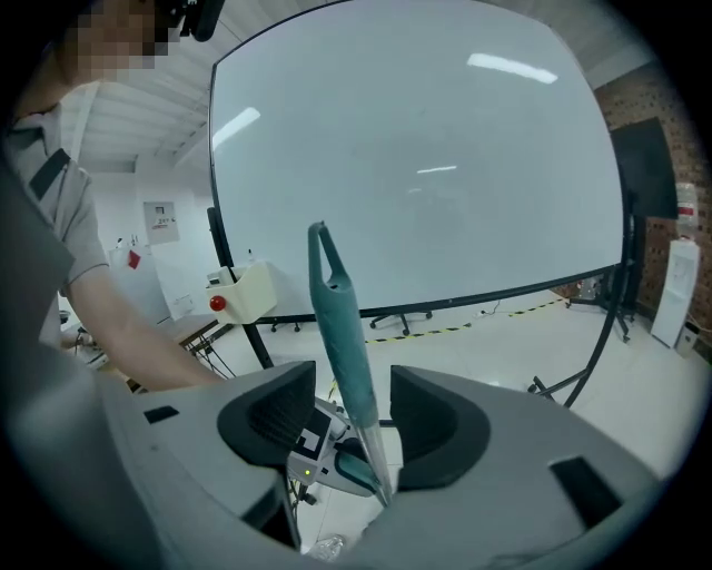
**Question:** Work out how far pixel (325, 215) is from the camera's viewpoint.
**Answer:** 11.6 inches

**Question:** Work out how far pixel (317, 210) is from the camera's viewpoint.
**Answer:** 11.6 inches

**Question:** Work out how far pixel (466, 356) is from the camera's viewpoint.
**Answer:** 42.1 inches

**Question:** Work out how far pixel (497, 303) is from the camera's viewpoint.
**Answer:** 61.3 inches

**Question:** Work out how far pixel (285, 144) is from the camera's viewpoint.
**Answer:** 10.1 inches

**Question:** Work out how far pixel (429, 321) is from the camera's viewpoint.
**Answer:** 64.8 inches

